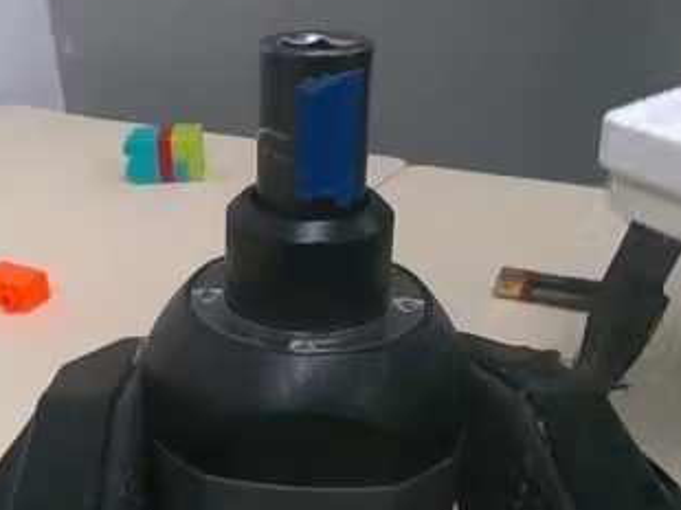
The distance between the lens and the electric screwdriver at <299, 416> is 7.7 cm.
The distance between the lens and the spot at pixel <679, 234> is 22.1 cm.
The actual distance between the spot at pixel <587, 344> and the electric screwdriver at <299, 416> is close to 26.3 cm.
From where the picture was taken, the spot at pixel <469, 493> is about 9.1 cm away.
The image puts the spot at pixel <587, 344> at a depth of 32.3 cm.
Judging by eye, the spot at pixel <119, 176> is 61.2 cm from the camera.
